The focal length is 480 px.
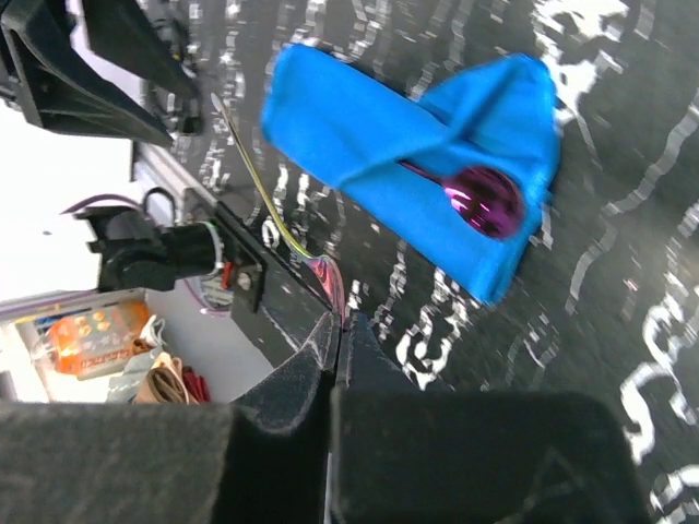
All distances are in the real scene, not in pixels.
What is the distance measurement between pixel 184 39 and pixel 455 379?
49.3 cm

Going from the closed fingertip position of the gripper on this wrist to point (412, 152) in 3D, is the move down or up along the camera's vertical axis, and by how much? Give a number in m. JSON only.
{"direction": "up", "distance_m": 0.086}

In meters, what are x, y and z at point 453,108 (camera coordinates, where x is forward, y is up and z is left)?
(0.283, 0.092, -0.063)

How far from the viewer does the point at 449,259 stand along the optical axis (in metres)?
0.295

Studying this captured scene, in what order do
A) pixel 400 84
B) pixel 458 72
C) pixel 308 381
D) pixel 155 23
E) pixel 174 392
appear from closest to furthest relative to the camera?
pixel 308 381, pixel 458 72, pixel 400 84, pixel 155 23, pixel 174 392

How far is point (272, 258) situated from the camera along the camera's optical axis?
501 millimetres

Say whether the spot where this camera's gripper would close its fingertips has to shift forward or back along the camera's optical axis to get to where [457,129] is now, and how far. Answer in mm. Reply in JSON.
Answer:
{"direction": "forward", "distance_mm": 120}

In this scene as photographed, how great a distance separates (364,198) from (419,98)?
82 millimetres

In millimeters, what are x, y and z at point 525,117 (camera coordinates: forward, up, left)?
(257, 80, -97)

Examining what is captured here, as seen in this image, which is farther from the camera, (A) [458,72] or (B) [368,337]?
(A) [458,72]

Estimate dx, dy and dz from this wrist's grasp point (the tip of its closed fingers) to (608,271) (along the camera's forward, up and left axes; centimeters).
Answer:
(9.1, 1.4, -13.7)

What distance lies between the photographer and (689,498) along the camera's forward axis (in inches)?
8.99

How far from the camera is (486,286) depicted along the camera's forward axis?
0.273 meters

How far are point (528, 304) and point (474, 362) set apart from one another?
0.204ft

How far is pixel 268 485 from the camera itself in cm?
4.8

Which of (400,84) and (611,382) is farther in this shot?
(400,84)

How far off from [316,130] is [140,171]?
0.490 meters

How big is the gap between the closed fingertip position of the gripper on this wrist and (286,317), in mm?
360

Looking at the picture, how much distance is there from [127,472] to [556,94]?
0.881 feet

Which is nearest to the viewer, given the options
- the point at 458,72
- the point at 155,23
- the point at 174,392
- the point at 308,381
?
the point at 308,381

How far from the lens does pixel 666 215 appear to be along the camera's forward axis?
0.708 feet

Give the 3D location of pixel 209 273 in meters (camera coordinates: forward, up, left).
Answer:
(0.565, -0.014, 0.165)

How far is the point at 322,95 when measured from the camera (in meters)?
0.357

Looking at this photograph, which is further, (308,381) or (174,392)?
(174,392)

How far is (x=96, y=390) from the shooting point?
830mm

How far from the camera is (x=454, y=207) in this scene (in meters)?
0.282

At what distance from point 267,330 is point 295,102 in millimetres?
256
